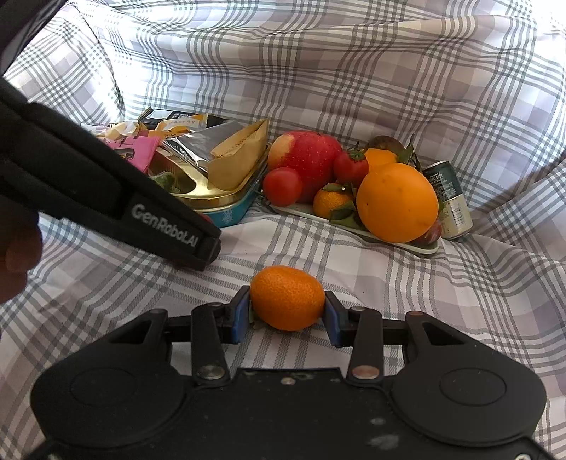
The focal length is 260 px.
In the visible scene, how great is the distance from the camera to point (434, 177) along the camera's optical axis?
28.2 cm

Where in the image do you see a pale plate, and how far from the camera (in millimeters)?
(400,243), 219 millimeters

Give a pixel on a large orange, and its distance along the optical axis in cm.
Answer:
(397, 202), 19.3 cm

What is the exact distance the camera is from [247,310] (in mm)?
122

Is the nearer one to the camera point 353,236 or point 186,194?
point 186,194

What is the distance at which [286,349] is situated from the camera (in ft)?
0.451

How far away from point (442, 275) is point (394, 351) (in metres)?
0.108

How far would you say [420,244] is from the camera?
0.224 metres

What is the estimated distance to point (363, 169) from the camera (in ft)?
0.723

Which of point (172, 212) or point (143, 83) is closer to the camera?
point (172, 212)

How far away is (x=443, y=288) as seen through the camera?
195 mm

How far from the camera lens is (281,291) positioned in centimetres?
12.3

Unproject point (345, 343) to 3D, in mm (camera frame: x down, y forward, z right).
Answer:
(43, 97, 22)

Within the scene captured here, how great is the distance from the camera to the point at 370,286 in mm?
185

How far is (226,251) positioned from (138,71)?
38.2 cm

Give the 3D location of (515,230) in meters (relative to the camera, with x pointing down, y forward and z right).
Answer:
(-0.004, 0.225, 0.263)

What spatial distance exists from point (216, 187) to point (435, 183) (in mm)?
247

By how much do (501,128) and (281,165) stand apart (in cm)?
27.5

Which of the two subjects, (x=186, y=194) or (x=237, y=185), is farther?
(x=237, y=185)

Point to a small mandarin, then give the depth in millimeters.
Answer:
(287, 298), 122 millimeters
